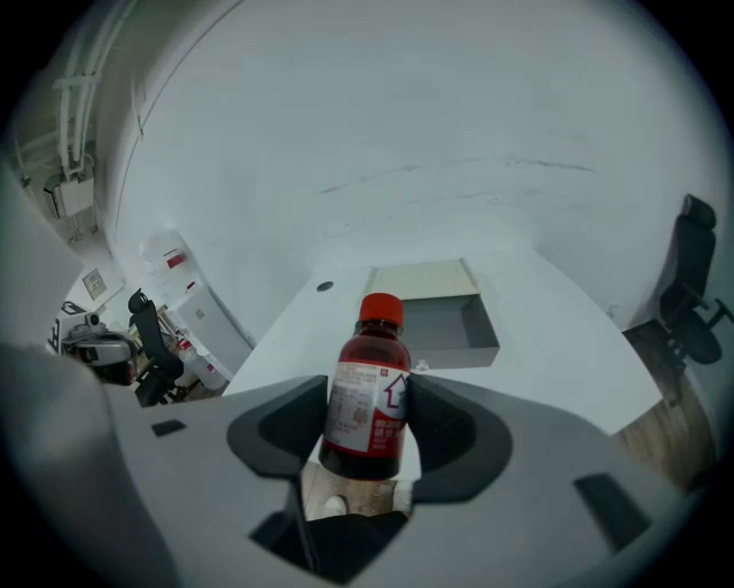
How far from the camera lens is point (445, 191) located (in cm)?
45.0

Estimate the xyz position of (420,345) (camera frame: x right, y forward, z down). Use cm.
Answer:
(9.8, 30.8, 10.0)

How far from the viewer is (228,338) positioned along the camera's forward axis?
99.4 centimetres

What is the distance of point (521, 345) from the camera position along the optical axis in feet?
0.772

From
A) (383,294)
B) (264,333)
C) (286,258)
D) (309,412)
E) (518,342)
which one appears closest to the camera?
(309,412)

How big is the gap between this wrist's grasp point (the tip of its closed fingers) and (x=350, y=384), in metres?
0.024

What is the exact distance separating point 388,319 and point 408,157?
0.518 meters

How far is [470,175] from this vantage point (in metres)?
0.406

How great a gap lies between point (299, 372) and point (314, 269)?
0.465 meters

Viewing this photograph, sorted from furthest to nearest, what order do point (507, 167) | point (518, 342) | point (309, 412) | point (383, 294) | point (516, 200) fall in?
point (516, 200) > point (507, 167) > point (518, 342) > point (383, 294) > point (309, 412)

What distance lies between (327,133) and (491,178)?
0.507 meters

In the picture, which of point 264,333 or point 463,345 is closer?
point 463,345

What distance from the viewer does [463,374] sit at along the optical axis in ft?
0.764

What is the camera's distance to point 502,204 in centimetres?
42.7

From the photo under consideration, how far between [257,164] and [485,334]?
82.1 cm

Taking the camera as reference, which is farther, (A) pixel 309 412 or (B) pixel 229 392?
(B) pixel 229 392

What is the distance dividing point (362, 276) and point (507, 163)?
0.585 metres

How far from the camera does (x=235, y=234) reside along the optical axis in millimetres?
655

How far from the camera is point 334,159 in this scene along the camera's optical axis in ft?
1.476

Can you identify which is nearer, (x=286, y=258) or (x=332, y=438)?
(x=332, y=438)

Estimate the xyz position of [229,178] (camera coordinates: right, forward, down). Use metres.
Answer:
(-0.553, 0.509, -0.452)

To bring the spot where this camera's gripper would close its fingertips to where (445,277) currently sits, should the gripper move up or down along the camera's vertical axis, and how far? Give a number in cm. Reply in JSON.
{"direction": "up", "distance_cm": 8.3}

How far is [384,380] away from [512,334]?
0.312 meters

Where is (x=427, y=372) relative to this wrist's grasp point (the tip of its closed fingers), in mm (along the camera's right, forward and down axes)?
(101, 147, 77)

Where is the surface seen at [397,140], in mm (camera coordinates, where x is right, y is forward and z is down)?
(83, 394, -425)

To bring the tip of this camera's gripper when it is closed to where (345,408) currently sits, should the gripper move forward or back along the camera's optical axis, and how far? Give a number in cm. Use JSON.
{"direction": "back", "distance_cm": 2.9}

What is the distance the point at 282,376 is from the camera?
0.319m
